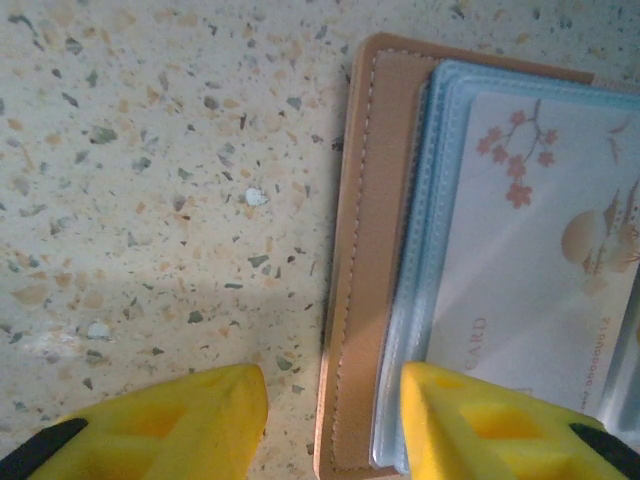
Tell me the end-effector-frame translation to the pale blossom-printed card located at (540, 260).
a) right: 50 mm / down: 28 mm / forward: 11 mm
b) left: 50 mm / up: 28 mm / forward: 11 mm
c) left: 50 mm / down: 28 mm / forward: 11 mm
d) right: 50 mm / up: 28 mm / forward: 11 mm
d)
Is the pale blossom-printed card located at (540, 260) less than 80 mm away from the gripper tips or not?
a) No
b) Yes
b)
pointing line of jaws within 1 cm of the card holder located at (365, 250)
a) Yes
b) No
b)
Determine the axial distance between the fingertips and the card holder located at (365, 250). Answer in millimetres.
7 mm
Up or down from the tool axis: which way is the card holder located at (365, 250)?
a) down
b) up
b)
